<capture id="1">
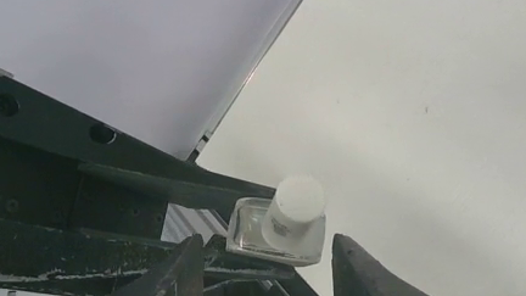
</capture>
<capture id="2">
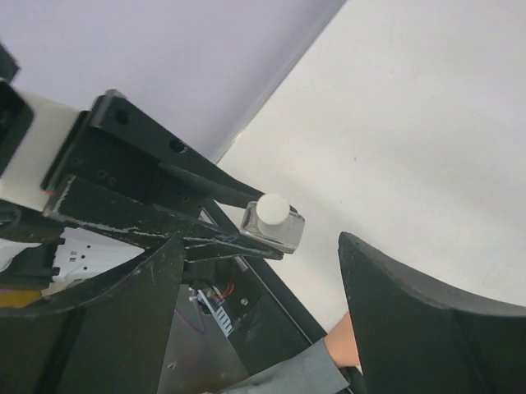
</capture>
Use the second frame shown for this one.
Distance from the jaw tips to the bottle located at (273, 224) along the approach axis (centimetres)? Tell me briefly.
Around 1.6 centimetres forward.
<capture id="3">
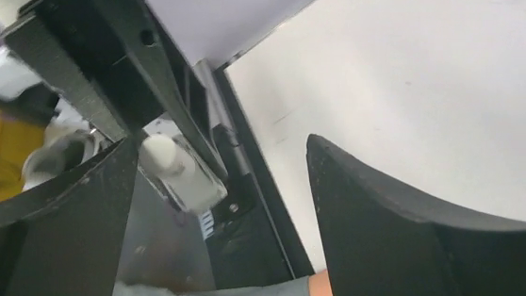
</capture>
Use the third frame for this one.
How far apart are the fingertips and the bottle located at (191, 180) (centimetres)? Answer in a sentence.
It's 2.8 centimetres.
